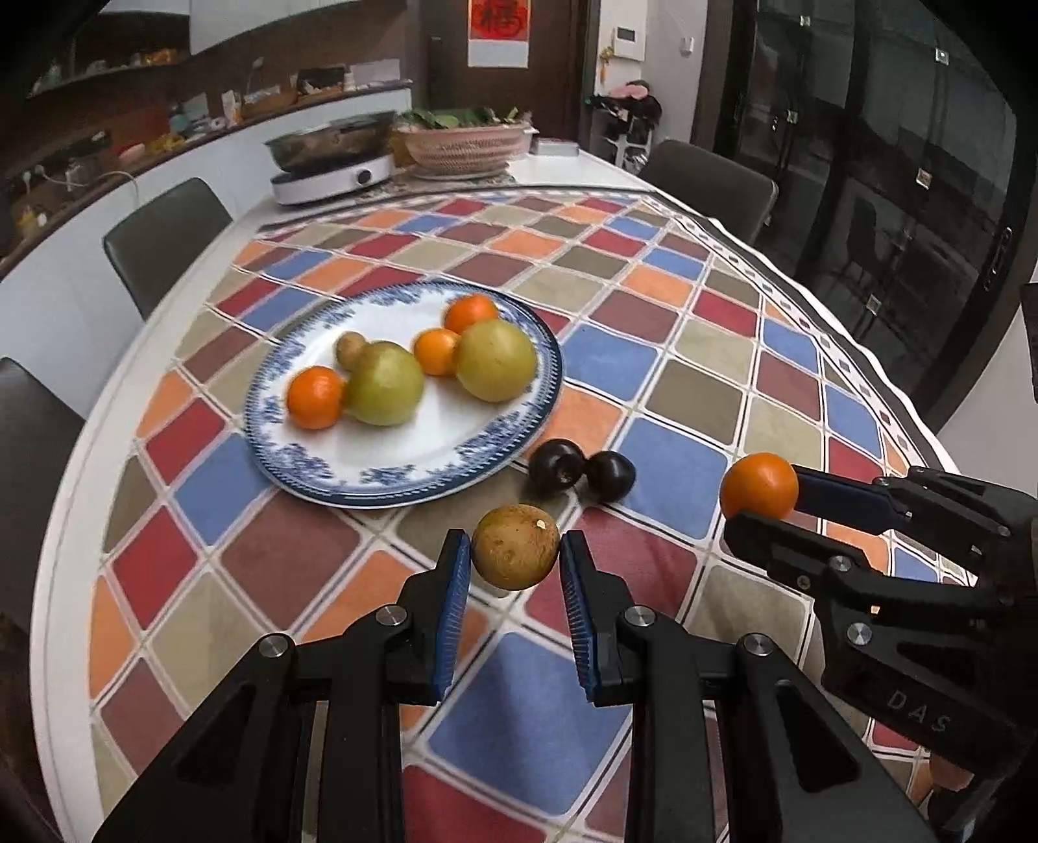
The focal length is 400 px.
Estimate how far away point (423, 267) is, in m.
0.370
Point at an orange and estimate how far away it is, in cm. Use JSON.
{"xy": [762, 484], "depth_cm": 12.5}
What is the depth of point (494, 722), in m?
0.136
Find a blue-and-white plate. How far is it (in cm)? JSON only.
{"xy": [455, 440], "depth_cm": 22.3}
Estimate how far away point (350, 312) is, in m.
0.299
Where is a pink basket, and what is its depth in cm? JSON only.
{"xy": [484, 147], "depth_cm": 54.7}
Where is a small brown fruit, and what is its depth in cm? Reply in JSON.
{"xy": [517, 537], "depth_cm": 11.6}
